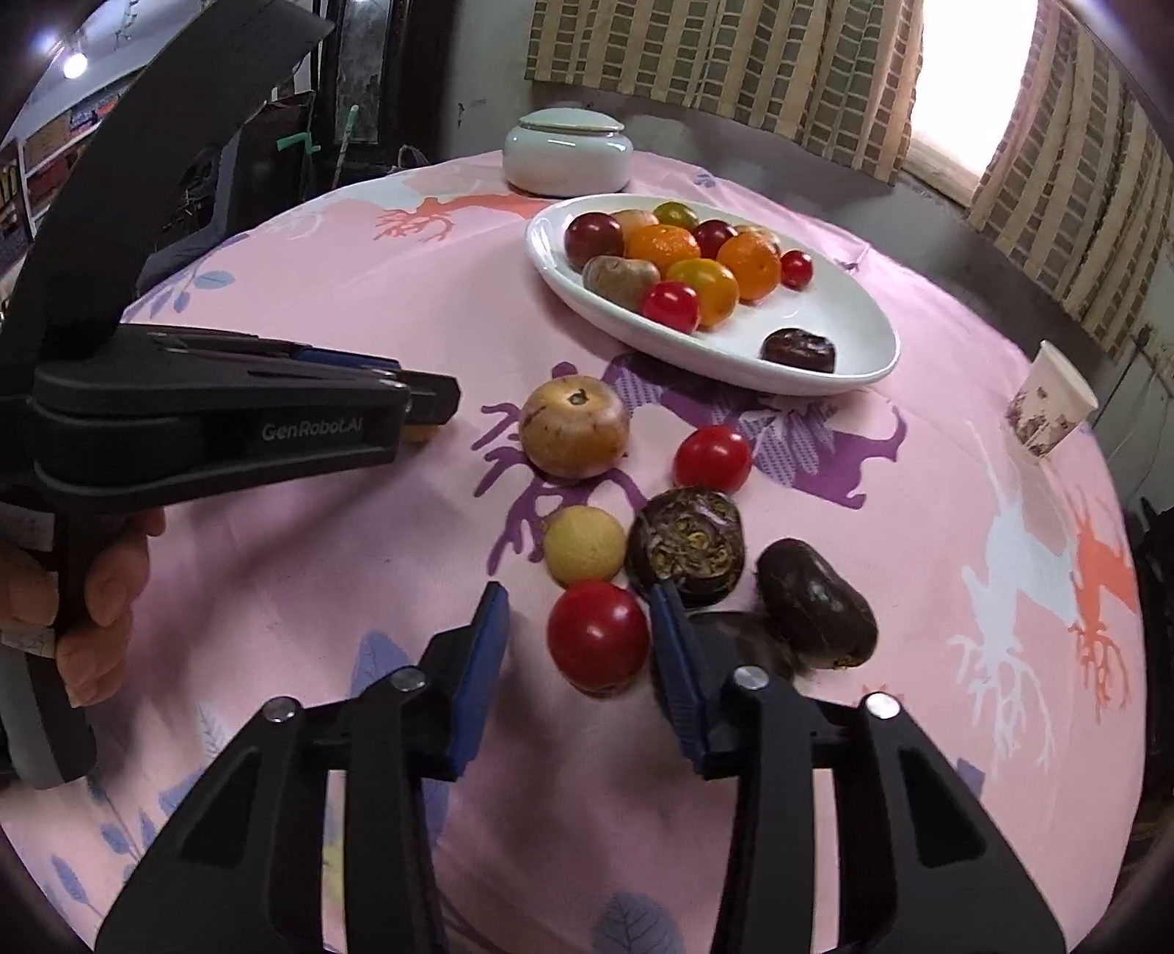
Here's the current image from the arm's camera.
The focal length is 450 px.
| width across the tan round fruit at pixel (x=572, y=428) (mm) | 39 |
